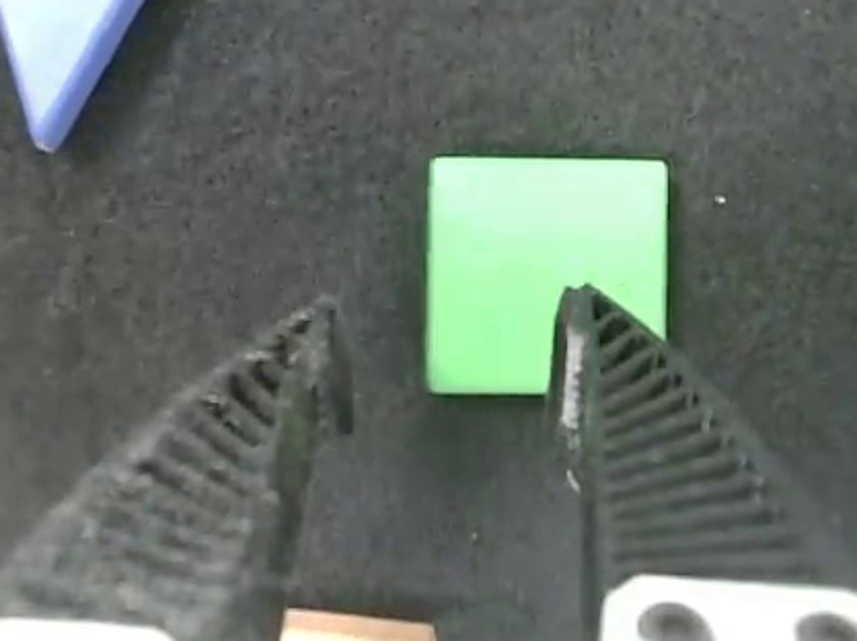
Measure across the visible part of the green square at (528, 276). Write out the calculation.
Physical span ≈ 3.7 cm
Edges: (426, 276), (668, 276)
Span in the image = 668 − 426 = 242 px
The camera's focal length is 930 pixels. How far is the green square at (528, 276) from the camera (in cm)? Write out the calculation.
Depth = focal length × physical span ÷ span in the image = 930 × 3.7 ÷ 242 = 14.2 cm
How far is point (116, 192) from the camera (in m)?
0.147
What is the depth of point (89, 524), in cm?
8.5
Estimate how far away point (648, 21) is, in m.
0.149
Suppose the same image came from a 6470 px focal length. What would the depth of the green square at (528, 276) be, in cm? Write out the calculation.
Depth = focal length × physical span ÷ span in the image = 6470 × 3.7 ÷ 242 = 98.9 cm
